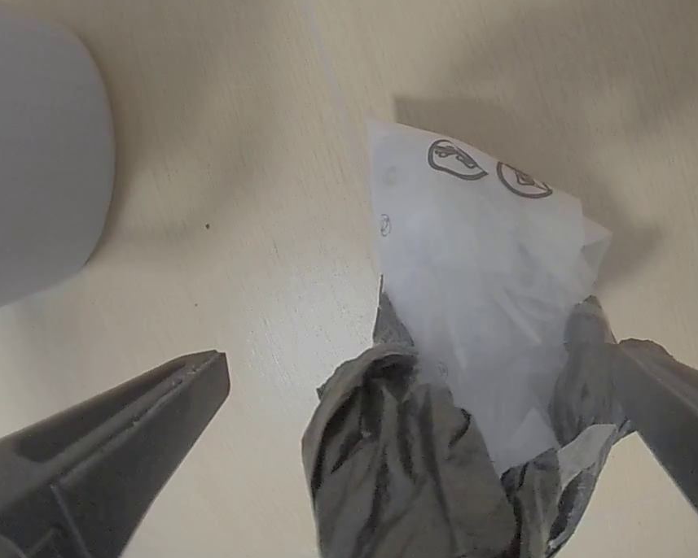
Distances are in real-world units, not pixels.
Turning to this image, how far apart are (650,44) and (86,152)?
297 mm

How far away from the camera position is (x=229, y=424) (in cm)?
27.0

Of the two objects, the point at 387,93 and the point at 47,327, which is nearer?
the point at 387,93

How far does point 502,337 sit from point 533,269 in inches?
1.04

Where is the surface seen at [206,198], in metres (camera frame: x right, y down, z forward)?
(-0.079, -0.041, 0.227)

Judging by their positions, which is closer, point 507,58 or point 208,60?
point 507,58

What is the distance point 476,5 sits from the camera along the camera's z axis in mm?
159

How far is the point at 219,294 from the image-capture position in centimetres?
24.2

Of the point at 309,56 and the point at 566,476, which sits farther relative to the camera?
the point at 309,56

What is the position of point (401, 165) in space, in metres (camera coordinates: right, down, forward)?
(0.020, -0.042, 0.153)

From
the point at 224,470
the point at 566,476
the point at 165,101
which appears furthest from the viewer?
the point at 224,470

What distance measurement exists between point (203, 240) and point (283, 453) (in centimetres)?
13.7

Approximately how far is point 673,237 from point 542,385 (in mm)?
122

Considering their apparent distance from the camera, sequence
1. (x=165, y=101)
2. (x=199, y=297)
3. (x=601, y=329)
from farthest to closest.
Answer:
(x=199, y=297) > (x=165, y=101) > (x=601, y=329)

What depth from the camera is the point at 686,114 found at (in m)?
0.147

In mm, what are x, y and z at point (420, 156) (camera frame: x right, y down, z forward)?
(26, -45, 151)

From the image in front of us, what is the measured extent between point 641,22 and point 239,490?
365mm

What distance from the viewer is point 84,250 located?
245 mm

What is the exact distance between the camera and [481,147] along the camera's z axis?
0.587ft

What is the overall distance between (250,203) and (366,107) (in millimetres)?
80

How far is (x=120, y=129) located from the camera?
0.762 feet

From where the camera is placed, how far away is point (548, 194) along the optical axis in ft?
0.491

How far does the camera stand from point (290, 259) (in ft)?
0.730
